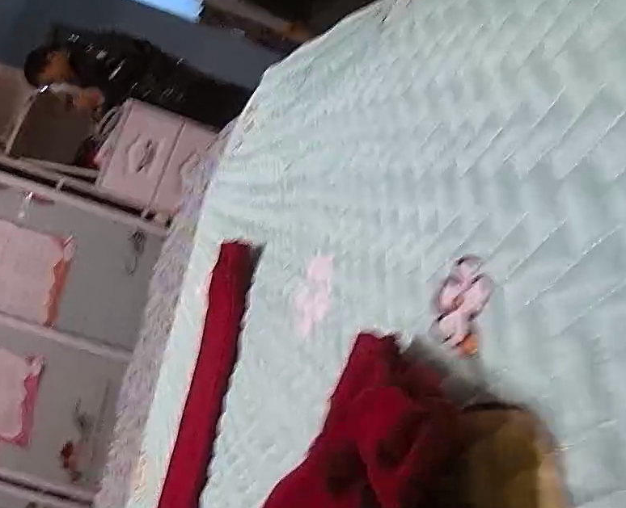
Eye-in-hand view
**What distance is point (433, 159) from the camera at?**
25.3cm

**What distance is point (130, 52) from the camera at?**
235.2cm

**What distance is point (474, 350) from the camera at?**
18.3cm

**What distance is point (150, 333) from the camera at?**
127.9cm

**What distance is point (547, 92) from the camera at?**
19.3cm

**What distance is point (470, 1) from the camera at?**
27.6cm

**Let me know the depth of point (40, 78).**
234.8cm

